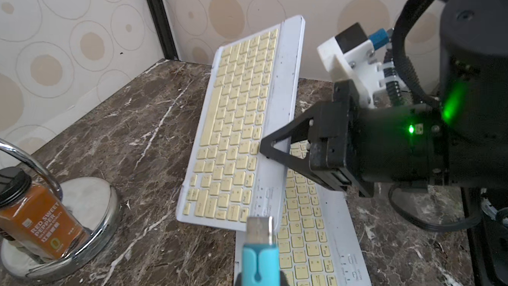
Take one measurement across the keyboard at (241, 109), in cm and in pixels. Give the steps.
True size ~ 24.2 cm
Edges: (227, 229), (251, 36)
Size in the image = sqrt((251 - 227)**2 + (229 - 36)**2) = 194 px
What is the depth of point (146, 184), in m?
0.403
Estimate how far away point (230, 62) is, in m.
0.362
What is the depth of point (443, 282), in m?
0.273
